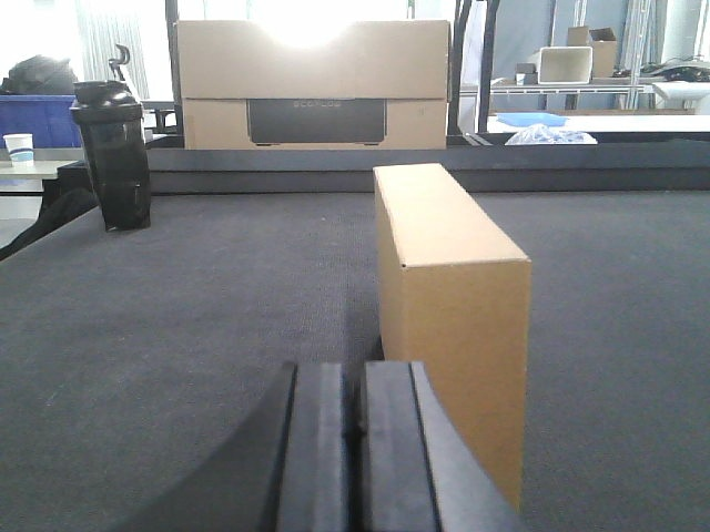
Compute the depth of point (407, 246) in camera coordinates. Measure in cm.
25 centimeters
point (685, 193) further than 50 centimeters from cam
yes
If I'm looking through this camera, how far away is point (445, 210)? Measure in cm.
30 centimeters
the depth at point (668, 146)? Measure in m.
0.97 meters
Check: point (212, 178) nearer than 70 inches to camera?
yes
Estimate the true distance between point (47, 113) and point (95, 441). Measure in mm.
1430 millimeters
